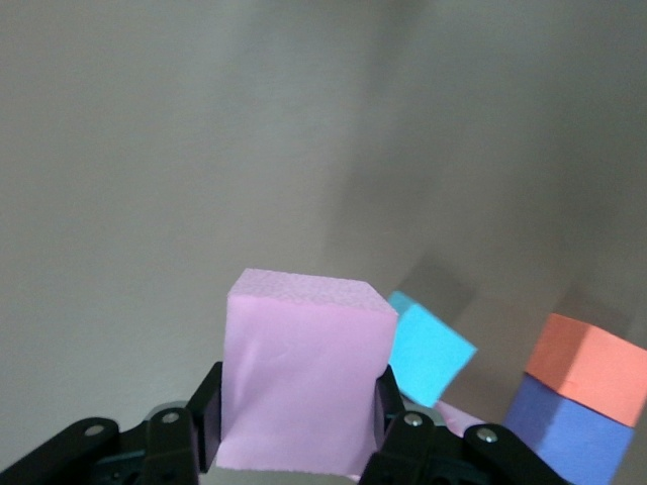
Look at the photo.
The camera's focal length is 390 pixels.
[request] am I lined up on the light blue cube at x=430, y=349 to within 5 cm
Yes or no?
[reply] No.
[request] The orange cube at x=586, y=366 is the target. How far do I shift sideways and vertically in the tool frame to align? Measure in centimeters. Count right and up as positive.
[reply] (+21.2, -4.3)
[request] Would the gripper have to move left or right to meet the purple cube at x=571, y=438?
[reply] right
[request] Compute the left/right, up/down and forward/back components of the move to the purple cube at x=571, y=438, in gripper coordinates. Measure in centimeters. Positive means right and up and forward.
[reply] (+20.1, -9.8, +13.0)
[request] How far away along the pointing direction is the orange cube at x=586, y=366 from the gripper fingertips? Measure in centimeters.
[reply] 13.5
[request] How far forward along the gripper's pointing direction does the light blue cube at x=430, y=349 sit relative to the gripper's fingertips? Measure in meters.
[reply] 0.123
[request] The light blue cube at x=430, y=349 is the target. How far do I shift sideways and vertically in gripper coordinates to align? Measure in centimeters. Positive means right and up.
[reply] (+8.7, -2.4)
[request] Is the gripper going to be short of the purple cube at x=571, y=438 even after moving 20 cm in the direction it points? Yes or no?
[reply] No.
